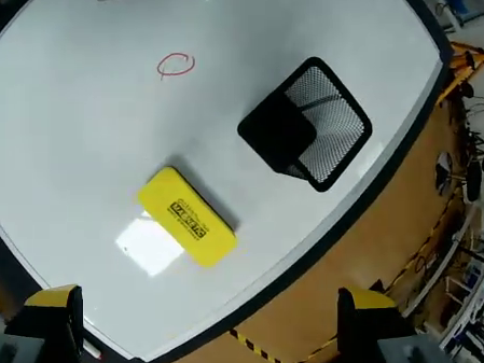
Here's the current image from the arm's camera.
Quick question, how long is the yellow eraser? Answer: 10.9 cm
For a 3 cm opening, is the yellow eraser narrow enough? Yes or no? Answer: no
